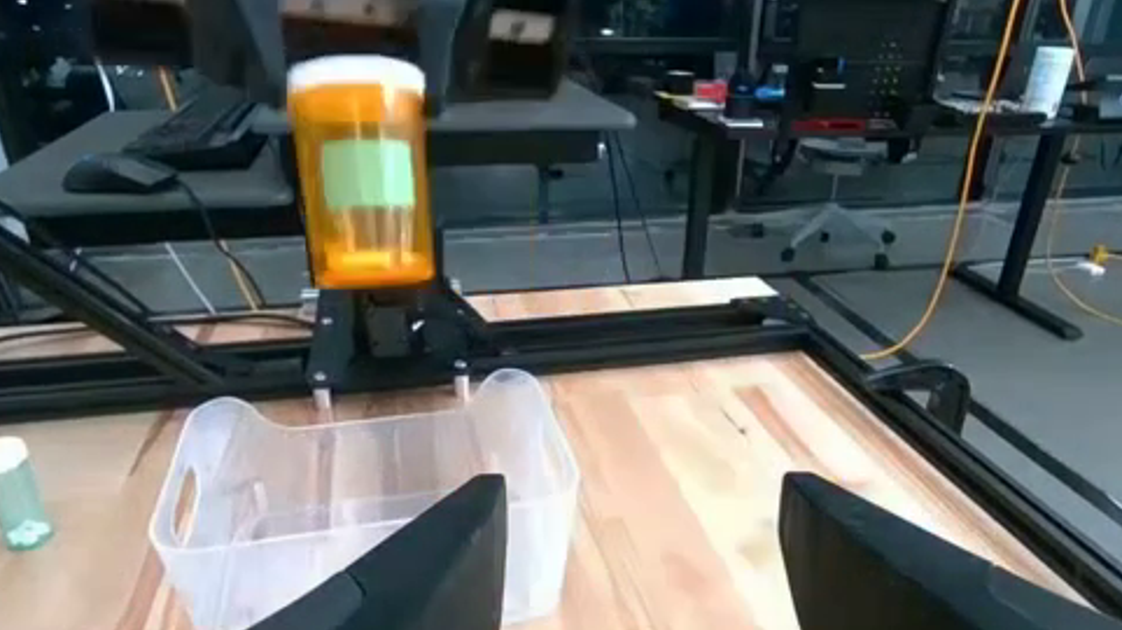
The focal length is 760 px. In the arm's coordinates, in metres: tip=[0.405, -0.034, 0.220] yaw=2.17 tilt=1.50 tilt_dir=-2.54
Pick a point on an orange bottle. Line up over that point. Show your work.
Orange bottle: at (358, 94)
Where the gripper would land: below the picture
Offset right in the picture ≈ -0.082 m
Offset up in the picture ≈ 0.151 m
Picture right, in the arm's axes = (cos(yaw), sin(yaw)) = (cos(2.17), sin(2.17)) = (-0.564, 0.826)
Picture up, in the arm's axes = (-sin(yaw), cos(yaw)) = (-0.826, -0.564)
Move = offset right × picture right + offset up × picture up = -0.082 × (-0.564, 0.826) + 0.151 × (-0.826, -0.564) = (-0.078, -0.153) m
New position = tip + move = (0.405, -0.034) + (-0.078, -0.153) = (0.327, -0.187) m
Length of the move = √((-0.078)² + (-0.153)²) = 0.172 m
Lined up to begin with (within 0.02 m)? 0.172 ≥ 0.02, so no
